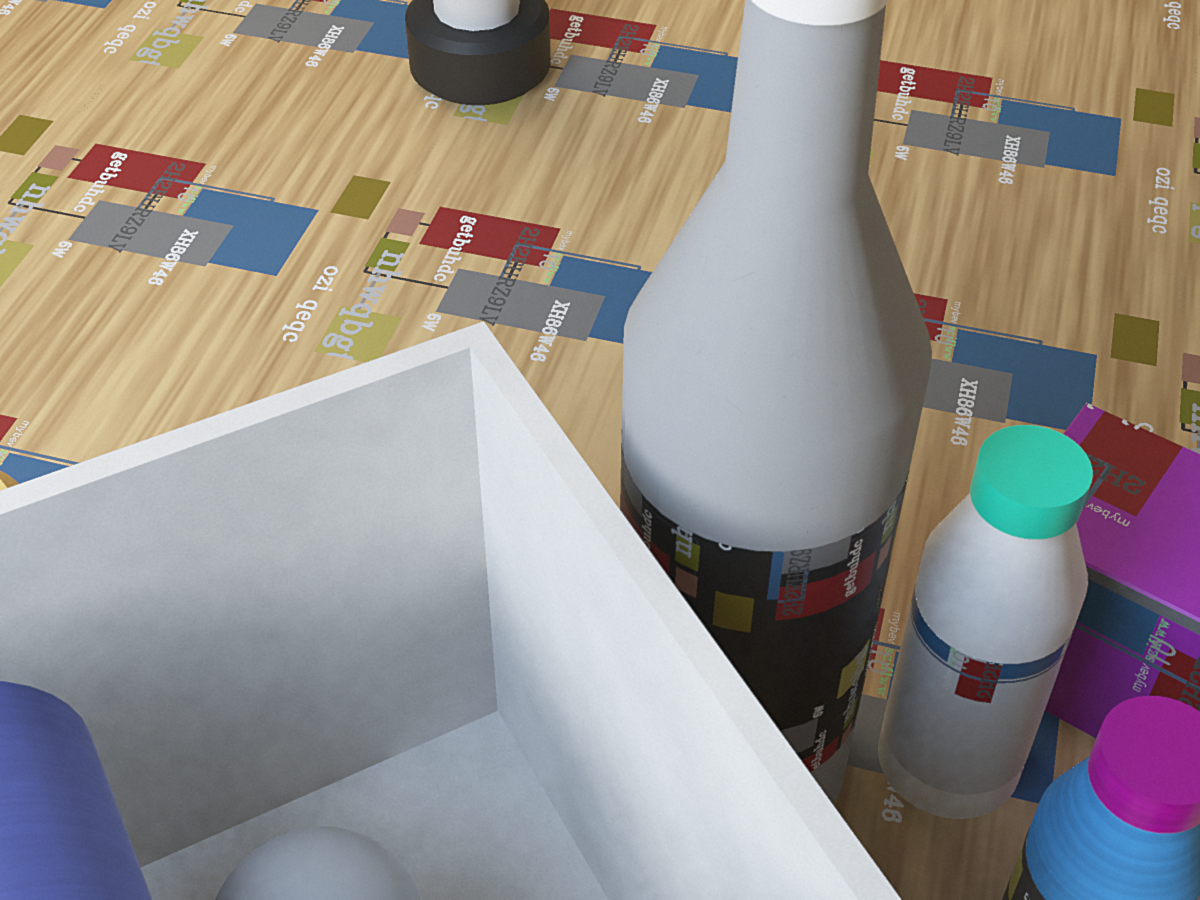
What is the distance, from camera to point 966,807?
0.512 meters

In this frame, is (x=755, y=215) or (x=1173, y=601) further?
(x=1173, y=601)

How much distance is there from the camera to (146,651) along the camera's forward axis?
436mm

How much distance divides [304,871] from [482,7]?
1.561 feet

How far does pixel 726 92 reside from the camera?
31.21 inches

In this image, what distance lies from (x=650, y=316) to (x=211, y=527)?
0.128 m

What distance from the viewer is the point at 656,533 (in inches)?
16.30

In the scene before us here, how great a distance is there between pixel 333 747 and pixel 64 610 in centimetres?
12.3

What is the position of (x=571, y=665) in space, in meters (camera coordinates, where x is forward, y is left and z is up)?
(0.438, 0.008, -0.059)

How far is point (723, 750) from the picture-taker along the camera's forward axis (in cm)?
35.2

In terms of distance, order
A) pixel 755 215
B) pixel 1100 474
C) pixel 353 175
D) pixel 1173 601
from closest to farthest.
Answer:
pixel 755 215 < pixel 1173 601 < pixel 1100 474 < pixel 353 175

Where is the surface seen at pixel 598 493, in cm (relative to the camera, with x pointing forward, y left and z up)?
(38.4, 0.0, -1.0)

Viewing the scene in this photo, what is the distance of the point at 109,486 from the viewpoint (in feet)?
1.280

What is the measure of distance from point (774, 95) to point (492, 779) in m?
0.272

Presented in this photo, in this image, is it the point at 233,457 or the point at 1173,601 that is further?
the point at 1173,601

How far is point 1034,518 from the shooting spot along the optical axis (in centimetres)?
42.2

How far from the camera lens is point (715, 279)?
1.191ft

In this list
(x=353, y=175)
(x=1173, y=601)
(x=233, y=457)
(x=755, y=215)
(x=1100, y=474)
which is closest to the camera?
(x=755, y=215)

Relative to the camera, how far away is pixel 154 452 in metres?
0.393

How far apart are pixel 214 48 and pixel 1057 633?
552mm

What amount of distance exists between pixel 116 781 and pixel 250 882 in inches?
3.31

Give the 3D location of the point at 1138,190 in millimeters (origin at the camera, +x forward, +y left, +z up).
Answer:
(740, -248, 119)
